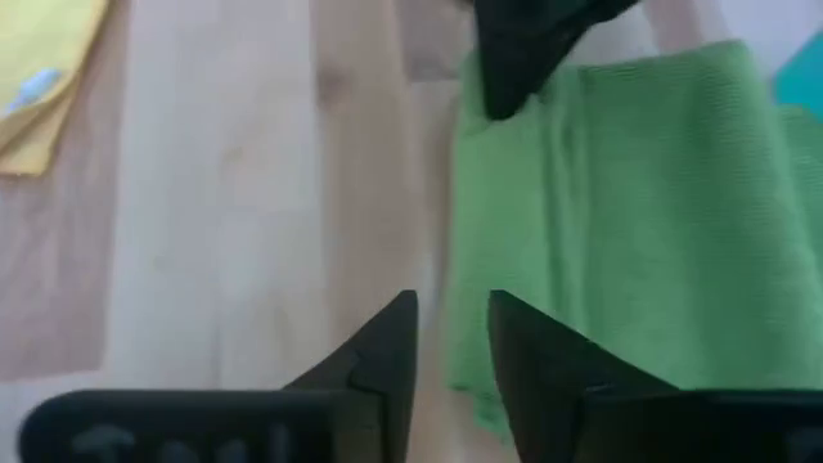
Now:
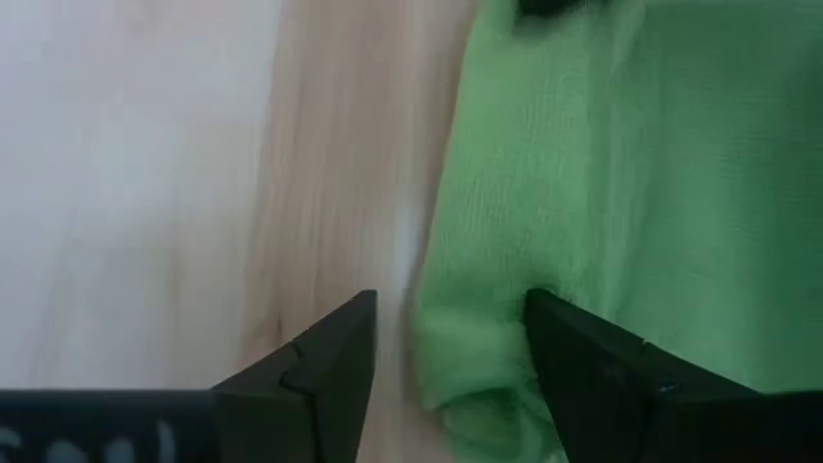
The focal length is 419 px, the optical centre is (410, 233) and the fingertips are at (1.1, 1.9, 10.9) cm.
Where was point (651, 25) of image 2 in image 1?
[576, 112]
